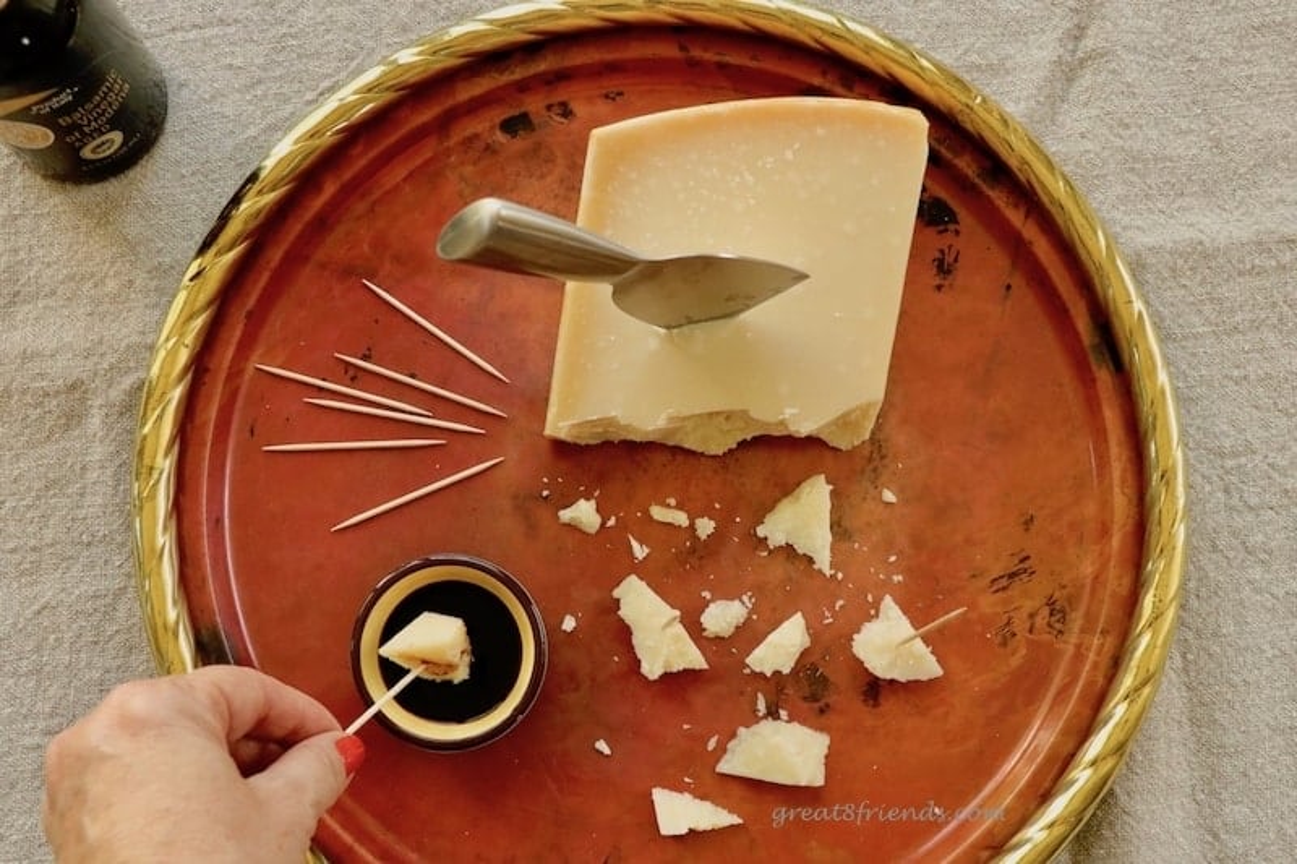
Measured side to side, is the small dark bowl at (487, 636) larger than 0.13 metres? True or false? -> False
Check the length of the wooden toothpick at (355, 444). Tell me briefly. -> Best guess, 0.067 metres.
What's the span of the cheese crumb at (777, 754) along its longest direction? Tell me briefly. -> Roughly 0.038 metres at its longest.
